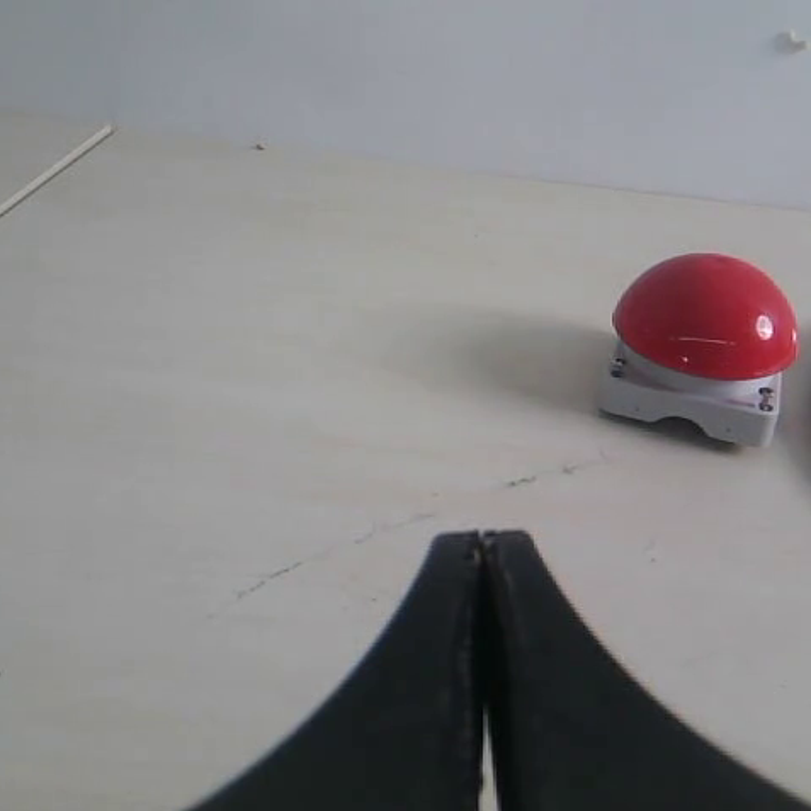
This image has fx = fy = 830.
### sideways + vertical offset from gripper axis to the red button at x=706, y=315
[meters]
0.095 meters right and 0.028 meters down

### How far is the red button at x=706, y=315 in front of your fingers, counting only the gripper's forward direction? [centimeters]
23.1 centimeters

